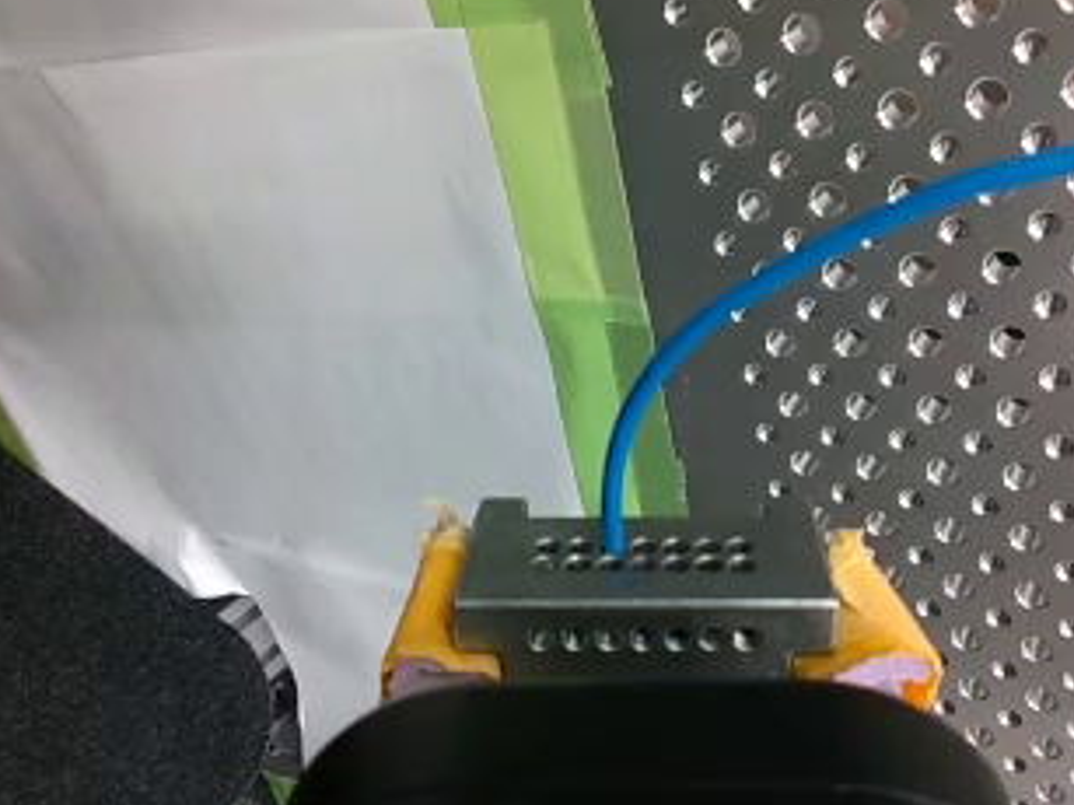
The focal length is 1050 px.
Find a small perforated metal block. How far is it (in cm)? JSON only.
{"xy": [704, 607], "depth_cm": 11.9}
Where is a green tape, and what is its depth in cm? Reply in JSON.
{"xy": [523, 15], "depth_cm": 27.4}
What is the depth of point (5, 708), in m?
0.51
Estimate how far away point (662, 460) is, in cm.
33.6
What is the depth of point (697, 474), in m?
0.33
